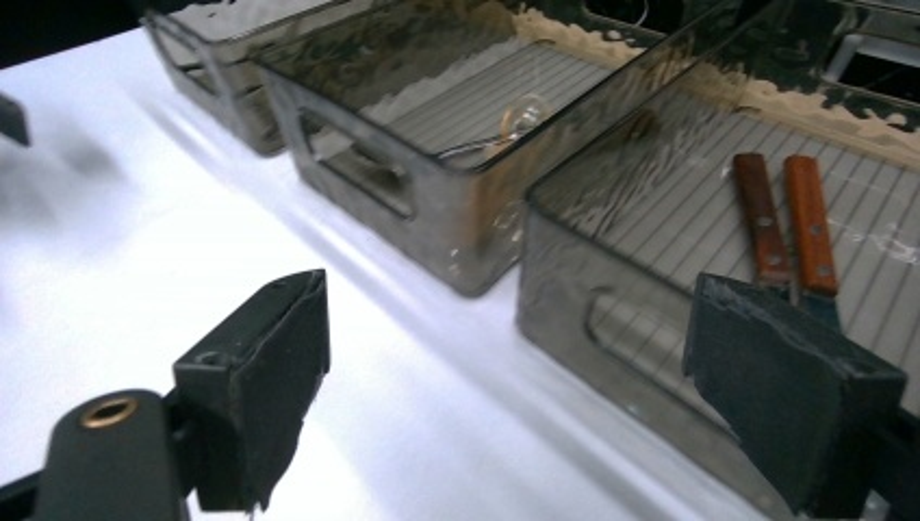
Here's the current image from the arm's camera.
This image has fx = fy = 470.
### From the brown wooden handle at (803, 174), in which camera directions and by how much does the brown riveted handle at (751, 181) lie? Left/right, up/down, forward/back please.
Left by 1.1 inches, then down by 0.1 inches, then forward by 0.1 inches.

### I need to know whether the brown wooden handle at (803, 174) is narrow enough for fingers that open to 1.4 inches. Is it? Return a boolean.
True

